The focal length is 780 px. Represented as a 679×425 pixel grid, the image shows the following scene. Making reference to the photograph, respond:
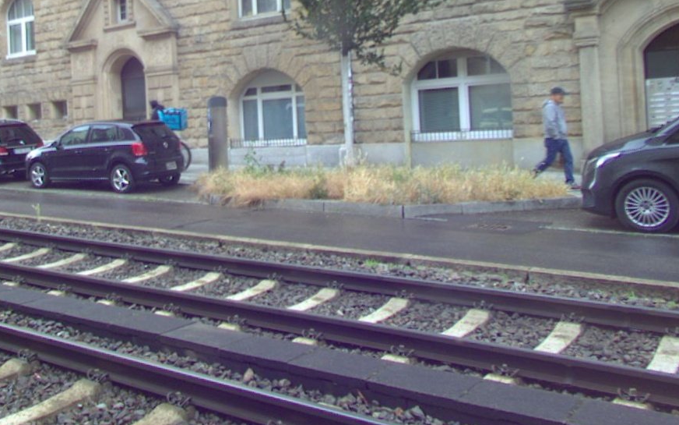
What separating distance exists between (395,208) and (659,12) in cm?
623

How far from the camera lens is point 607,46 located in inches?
588

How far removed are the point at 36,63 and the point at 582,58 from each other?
15413 millimetres

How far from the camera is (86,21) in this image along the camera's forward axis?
20.9m

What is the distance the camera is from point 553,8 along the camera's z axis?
50.1 feet

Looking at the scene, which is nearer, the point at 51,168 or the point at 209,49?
the point at 51,168

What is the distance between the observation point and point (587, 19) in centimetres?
1481

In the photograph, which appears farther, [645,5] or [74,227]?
[645,5]

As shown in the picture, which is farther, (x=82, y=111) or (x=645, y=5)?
(x=82, y=111)

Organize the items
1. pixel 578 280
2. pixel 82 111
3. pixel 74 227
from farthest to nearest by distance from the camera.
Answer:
pixel 82 111 → pixel 578 280 → pixel 74 227

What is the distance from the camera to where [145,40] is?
1981cm

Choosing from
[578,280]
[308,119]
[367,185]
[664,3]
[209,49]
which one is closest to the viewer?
[367,185]

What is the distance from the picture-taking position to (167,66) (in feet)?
64.2

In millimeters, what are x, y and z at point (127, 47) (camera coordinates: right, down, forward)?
(-5737, -4315, 20352)

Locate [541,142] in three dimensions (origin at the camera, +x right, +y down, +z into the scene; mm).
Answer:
(3237, -1162, 13808)

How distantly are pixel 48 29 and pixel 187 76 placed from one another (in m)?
5.64

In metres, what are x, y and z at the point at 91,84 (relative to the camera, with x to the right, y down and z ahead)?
(-6.95, -3.45, 20.98)

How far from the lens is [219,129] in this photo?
16396 mm

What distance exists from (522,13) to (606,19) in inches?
56.0

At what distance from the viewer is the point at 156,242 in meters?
9.09

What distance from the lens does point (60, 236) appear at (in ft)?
32.1

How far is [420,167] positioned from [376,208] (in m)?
2.44

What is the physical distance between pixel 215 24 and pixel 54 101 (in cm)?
647
